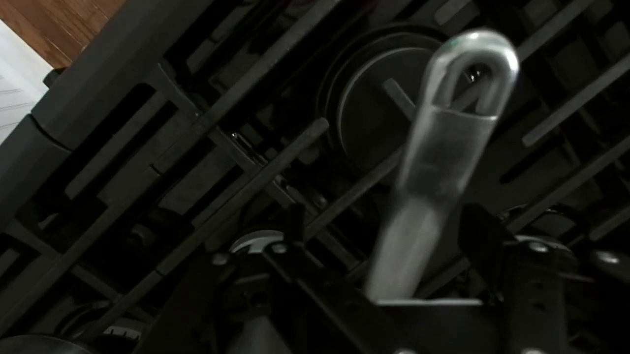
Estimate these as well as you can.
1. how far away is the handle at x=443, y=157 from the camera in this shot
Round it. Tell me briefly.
Measured from the camera, the handle at x=443, y=157 is 0.13 m away.
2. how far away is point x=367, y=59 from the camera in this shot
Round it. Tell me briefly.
Measured from the camera, point x=367, y=59 is 0.27 m away.
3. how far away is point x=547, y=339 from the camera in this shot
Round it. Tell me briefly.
Measured from the camera, point x=547, y=339 is 0.07 m away.
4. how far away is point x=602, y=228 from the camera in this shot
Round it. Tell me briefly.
Measured from the camera, point x=602, y=228 is 0.26 m away.
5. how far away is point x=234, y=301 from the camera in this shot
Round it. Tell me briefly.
Measured from the camera, point x=234, y=301 is 0.11 m away.
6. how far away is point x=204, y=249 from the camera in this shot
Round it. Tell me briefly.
Measured from the camera, point x=204, y=249 is 0.28 m away.
